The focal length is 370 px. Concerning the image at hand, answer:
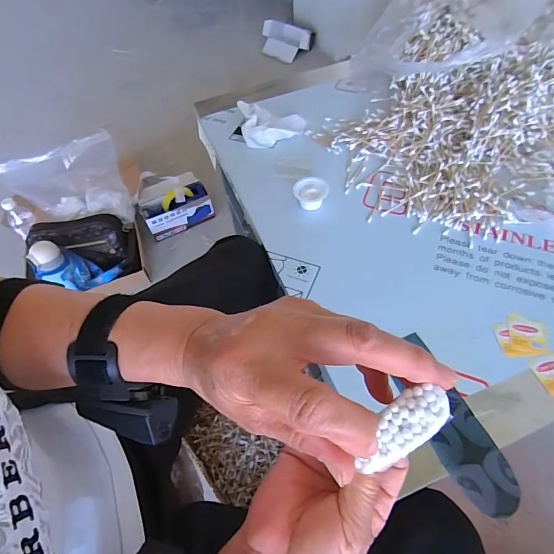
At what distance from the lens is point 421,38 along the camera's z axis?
2.154 ft

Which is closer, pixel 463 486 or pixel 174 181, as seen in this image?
pixel 463 486

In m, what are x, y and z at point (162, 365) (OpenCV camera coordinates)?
(-0.069, 0.054, 0.223)

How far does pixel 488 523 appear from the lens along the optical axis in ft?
2.39

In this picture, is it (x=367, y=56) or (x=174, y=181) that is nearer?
(x=367, y=56)

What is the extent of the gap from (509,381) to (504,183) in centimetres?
32.2

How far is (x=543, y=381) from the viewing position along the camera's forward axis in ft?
1.38

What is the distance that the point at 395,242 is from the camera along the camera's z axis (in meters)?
0.54

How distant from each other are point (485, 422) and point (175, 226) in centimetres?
98.5

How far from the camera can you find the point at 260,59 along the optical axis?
1.86 meters

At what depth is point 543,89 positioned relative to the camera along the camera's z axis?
58.1 cm

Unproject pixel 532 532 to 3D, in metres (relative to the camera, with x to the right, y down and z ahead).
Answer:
(0.493, 0.494, 0.710)

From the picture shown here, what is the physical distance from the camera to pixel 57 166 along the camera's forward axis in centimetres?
92.6

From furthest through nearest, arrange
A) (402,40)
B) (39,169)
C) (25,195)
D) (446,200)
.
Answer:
(25,195) → (39,169) → (402,40) → (446,200)

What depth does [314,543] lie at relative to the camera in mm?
210

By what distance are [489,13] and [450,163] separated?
26.4cm

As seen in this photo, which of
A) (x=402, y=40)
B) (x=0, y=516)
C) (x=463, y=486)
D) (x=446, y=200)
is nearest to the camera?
(x=0, y=516)

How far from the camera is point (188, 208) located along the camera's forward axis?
1129mm

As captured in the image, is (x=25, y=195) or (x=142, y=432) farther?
(x=25, y=195)

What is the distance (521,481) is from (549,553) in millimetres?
119

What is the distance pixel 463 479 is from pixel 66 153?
3.347ft

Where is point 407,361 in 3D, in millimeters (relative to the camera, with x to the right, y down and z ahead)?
(59, 38, 165)

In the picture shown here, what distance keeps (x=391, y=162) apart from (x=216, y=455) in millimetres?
642
